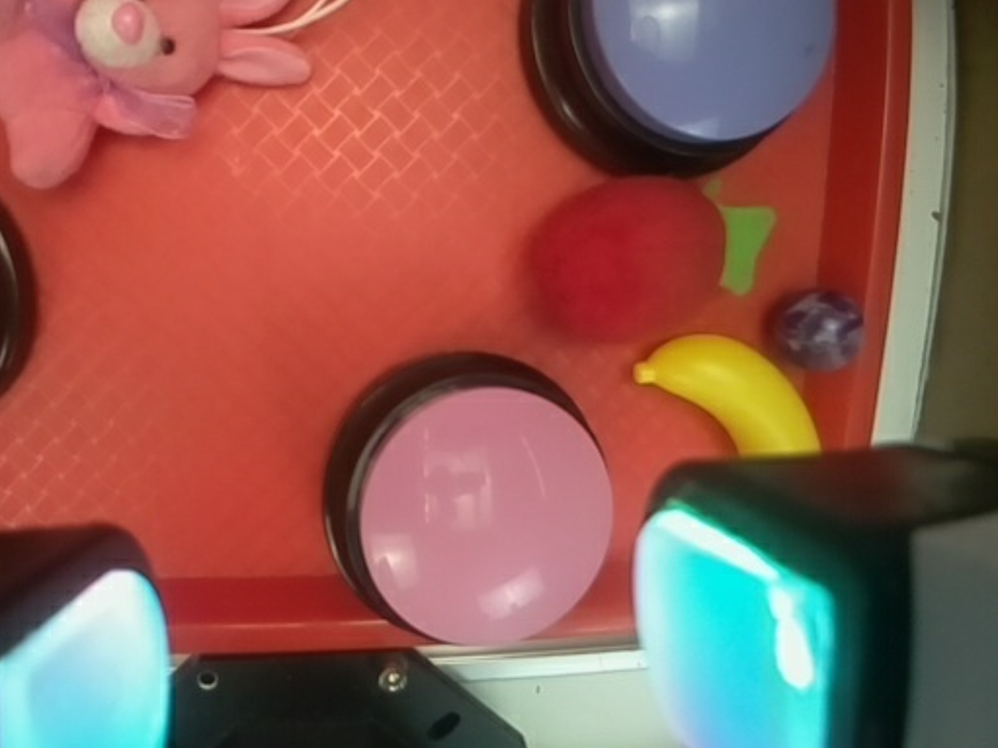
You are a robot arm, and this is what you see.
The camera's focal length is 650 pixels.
**Any idea how wide the pink button located at (479,510) is in m? A rough figure will do.**
It's about 0.08 m across.

**Estimate how far from the lens the pink button located at (479,510) is. In m, please. A rough figure will do.**
Depth: 0.17 m.

